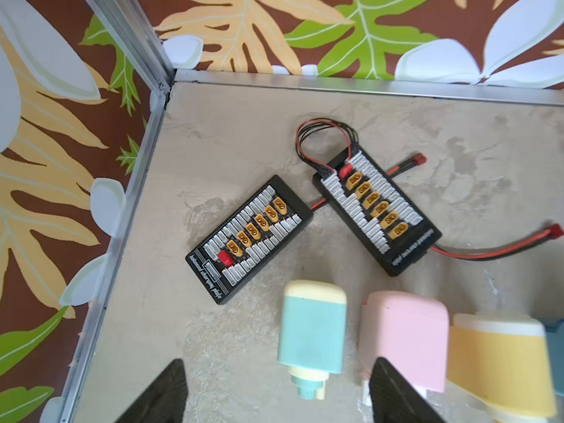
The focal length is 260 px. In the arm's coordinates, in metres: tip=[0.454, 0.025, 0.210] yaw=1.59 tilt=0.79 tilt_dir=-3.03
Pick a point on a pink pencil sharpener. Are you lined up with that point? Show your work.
Pink pencil sharpener: at (404, 329)
Where the gripper would land if lowered straight down: (295, 343)
Error right in the image ~ 0.084 m
Error up in the image ~ 0.009 m
Image right, in the arm's axes = (cos(yaw), sin(yaw)) = (cos(1.59), sin(1.59)) = (-0.019, 1.000)
Image up, in the arm's axes = (-sin(yaw), cos(yaw)) = (-1.000, -0.019)
Move = error right * image right + error up * image up = 0.084 * (-0.019, 1.000) + 0.009 * (-1.000, -0.019) = (-0.011, 0.084) m
Target = tip + move = (0.454, 0.025) + (-0.011, 0.084) = (0.443, 0.109) m
Distance to move = sqrt((-0.011)**2 + 0.084**2) = 0.085 m
Lined up (within 0.02 m)? 0.085 >= 0.02, so no
